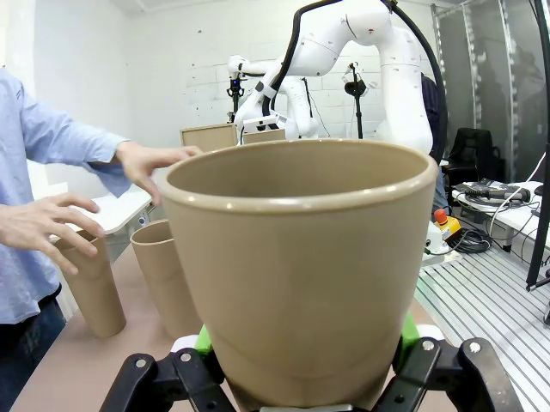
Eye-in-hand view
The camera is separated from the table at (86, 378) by 33 centimeters.
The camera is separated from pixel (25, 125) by 47 centimeters.
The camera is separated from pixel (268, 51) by 308 centimeters.
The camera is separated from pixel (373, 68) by 302 centimeters.
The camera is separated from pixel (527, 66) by 188 centimeters.
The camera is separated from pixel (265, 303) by 7 centimeters.
